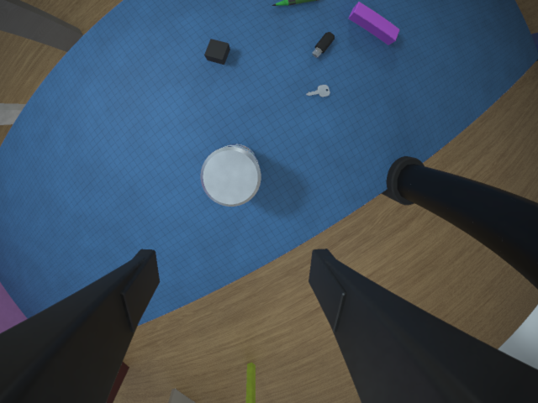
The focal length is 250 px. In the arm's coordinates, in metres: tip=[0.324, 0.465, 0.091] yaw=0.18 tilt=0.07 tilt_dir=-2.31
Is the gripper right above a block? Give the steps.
Block: pixel (374, 23)
Going straight down, the gripper lands at: (243, 188)
Gap right in the picture ≈ 0.218 m
Gap up in the picture ≈ 0.274 m
Picture right, in the arm's axes = (cos(yaw), sin(yaw)) = (cos(0.18), sin(0.18)) = (0.984, 0.179)
Picture up, in the arm's axes = (-sin(yaw), cos(yaw)) = (-0.179, 0.984)
Move = gap right × picture right + gap up × picture up = 0.218 × (0.984, 0.179) + 0.274 × (-0.179, 0.984) = (0.165, 0.309) m
Target = tip + move = (0.324, 0.465) + (0.165, 0.309) = (0.489, 0.774) m
Length of the move = √(0.165² + 0.309²) = 0.350 m
Lined up (within 0.02 m)? 0.350 ≥ 0.02, so no
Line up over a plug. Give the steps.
Plug: pixel (323, 44)
Going straight down, the gripper lands at: (243, 188)
Gap right in the picture ≈ 0.125 m
Gap up in the picture ≈ 0.223 m
Picture right, in the arm's axes = (cos(yaw), sin(yaw)) = (cos(0.18), sin(0.18)) = (0.984, 0.179)
Picture up, in the arm's axes = (-sin(yaw), cos(yaw)) = (-0.179, 0.984)
Move = gap right × picture right + gap up × picture up = 0.125 × (0.984, 0.179) + 0.223 × (-0.179, 0.984) = (0.083, 0.242) m
Target = tip + move = (0.324, 0.465) + (0.083, 0.242) = (0.407, 0.707) m
Length of the move = √(0.083² + 0.242²) = 0.256 m
Already lined up (within 0.02 m)? 0.256 ≥ 0.02, so no
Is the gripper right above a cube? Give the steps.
Cube: pixel (217, 51)
Going straight down, the gripper lands at: (243, 188)
Gap right in the picture ≈ -0.042 m
Gap up in the picture ≈ 0.197 m
Picture right, in the arm's axes = (cos(yaw), sin(yaw)) = (cos(0.18), sin(0.18)) = (0.984, 0.179)
Picture up, in the arm's axes = (-sin(yaw), cos(yaw)) = (-0.179, 0.984)
Move = gap right × picture right + gap up × picture up = -0.042 × (0.984, 0.179) + 0.197 × (-0.179, 0.984) = (-0.077, 0.186) m
Target = tip + move = (0.324, 0.465) + (-0.077, 0.186) = (0.247, 0.651) m
Length of the move = √((-0.077)² + 0.186²) = 0.201 m
Lined up (within 0.02 m)? 0.201 ≥ 0.02, so no
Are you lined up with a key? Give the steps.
Key: pixel (320, 91)
Going straight down, the gripper lands at: (243, 188)
Gap right in the picture ≈ 0.121 m
Gap up in the picture ≈ 0.143 m
Picture right, in the arm's axes = (cos(yaw), sin(yaw)) = (cos(0.18), sin(0.18)) = (0.984, 0.179)
Picture up, in the arm's axes = (-sin(yaw), cos(yaw)) = (-0.179, 0.984)
Move = gap right × picture right + gap up × picture up = 0.121 × (0.984, 0.179) + 0.143 × (-0.179, 0.984) = (0.093, 0.162) m
Target = tip + move = (0.324, 0.465) + (0.093, 0.162) = (0.417, 0.627) m
Length of the move = √(0.093² + 0.162²) = 0.187 m
Lined up (within 0.02 m)? 0.187 ≥ 0.02, so no
